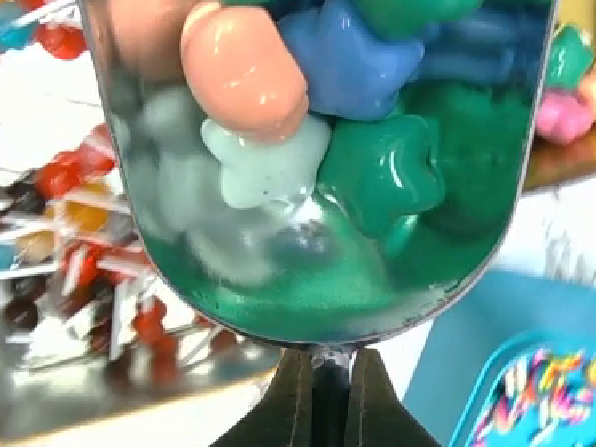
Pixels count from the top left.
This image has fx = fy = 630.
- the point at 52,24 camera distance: 20.3cm
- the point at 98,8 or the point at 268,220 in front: The point at 98,8
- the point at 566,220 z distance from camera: 27.1cm
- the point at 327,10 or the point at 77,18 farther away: The point at 77,18
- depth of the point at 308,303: 11.5cm
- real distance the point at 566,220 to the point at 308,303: 19.6cm
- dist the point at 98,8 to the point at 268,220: 4.3cm
